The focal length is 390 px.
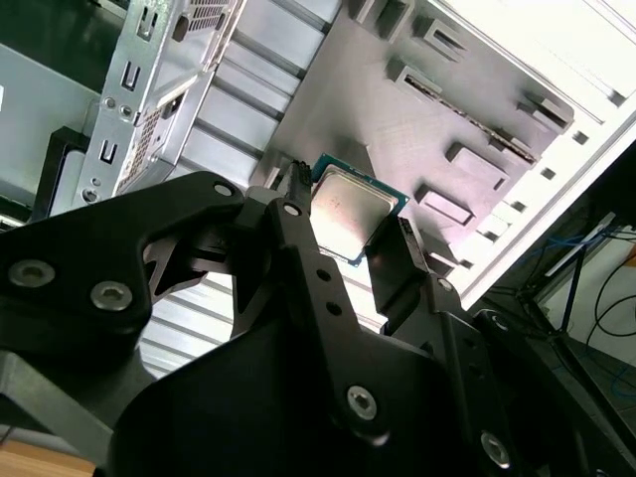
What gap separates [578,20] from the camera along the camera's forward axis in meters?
0.30

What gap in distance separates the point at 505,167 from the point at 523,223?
7.4cm

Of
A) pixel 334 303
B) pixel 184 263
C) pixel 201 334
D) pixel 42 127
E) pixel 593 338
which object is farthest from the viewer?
pixel 593 338

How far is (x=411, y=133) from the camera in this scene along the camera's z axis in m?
0.34

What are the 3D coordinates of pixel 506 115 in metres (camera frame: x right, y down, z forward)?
(0.163, -0.104, 0.336)

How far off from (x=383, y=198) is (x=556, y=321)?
153.6cm

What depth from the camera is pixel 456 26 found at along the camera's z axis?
0.979 ft

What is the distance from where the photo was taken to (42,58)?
0.909 feet

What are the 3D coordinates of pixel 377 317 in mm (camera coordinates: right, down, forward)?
(70, 95, 461)

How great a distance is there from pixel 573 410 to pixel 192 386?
87 millimetres

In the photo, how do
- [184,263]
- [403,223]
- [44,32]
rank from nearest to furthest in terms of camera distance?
[184,263] → [403,223] → [44,32]

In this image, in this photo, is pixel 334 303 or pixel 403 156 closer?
pixel 334 303

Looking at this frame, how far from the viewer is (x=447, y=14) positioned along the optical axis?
0.29m

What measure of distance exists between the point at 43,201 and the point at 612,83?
0.42 metres

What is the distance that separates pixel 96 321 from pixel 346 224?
0.11 metres

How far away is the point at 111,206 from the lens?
8.4 centimetres

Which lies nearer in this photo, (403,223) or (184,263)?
(184,263)

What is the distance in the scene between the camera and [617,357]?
1.55m

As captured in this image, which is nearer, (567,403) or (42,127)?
(567,403)

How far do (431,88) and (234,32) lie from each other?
0.528 feet

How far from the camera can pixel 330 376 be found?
0.213 ft

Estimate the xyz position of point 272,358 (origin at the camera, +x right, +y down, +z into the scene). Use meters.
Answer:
(-0.008, 0.022, 0.072)

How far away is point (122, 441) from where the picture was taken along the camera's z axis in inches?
2.05
